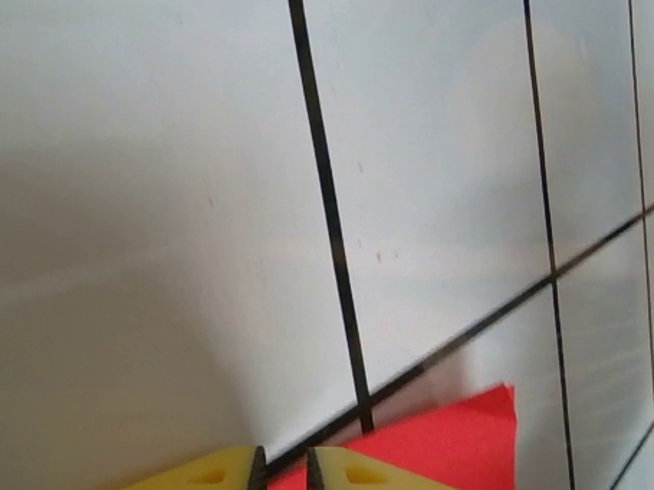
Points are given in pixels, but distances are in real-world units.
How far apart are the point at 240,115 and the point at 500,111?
0.09 metres

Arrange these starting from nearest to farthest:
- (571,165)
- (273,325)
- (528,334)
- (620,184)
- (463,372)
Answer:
1. (273,325)
2. (463,372)
3. (528,334)
4. (571,165)
5. (620,184)

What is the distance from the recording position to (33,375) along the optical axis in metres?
0.07

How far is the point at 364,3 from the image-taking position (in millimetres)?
121

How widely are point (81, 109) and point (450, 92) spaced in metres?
0.10

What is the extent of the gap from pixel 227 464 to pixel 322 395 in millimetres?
34

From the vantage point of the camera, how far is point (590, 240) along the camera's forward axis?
215 millimetres

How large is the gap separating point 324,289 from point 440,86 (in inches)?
2.48

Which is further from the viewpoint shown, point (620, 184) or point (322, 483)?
point (620, 184)

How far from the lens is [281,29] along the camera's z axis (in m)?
0.10

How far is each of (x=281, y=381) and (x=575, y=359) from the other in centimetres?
14.1

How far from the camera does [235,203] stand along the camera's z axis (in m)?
0.10

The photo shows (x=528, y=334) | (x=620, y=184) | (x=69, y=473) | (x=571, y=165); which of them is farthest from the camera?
(x=620, y=184)

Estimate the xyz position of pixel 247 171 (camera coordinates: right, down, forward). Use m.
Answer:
(-0.014, -0.013, 0.098)

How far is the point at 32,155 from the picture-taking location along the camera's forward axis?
71mm

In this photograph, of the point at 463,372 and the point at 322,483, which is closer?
the point at 322,483

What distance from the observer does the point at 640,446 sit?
0.858 feet

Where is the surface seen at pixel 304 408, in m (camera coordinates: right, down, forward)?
(-0.004, 0.031, 0.107)

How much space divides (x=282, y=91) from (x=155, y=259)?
4.0 centimetres

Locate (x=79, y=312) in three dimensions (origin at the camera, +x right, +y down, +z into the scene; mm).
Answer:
(-34, 9, 75)

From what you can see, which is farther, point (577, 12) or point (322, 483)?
point (577, 12)

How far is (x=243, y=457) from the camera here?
8.3 centimetres

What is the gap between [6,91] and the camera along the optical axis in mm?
69
